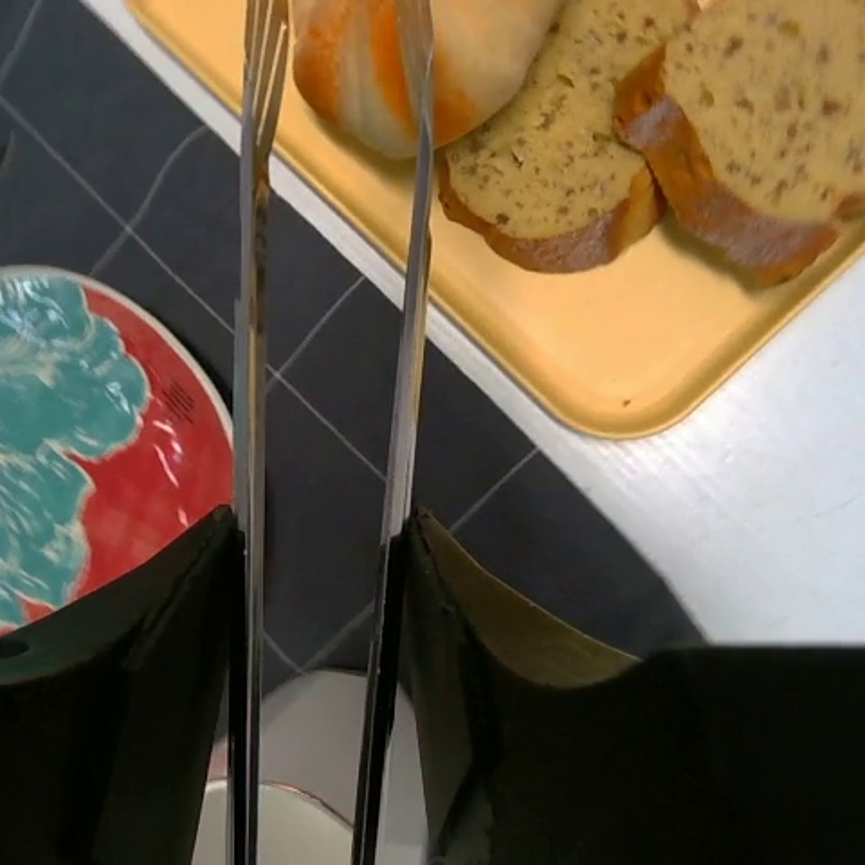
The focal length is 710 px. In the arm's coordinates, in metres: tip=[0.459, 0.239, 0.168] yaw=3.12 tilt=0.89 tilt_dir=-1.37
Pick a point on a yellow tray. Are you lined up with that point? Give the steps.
Yellow tray: pixel (622, 346)
Where the gripper would land, going straight down: (428, 474)
Error right in the image ≈ 0.074 m
Error up in the image ≈ 0.050 m
Image right, in the arm's axes = (cos(yaw), sin(yaw)) = (cos(3.12), sin(3.12)) = (-1.000, 0.022)
Image up, in the arm's axes = (-sin(yaw), cos(yaw)) = (-0.022, -1.000)
Move = error right * image right + error up * image up = 0.074 * (-1.000, 0.022) + 0.050 * (-0.022, -1.000) = (-0.075, -0.048) m
New position = tip + move = (0.459, 0.239) + (-0.075, -0.048) = (0.384, 0.191) m
Length of the move = sqrt((-0.075)^2 + (-0.048)^2) = 0.089 m
Lined up (within 0.02 m)? 0.089 >= 0.02, so no
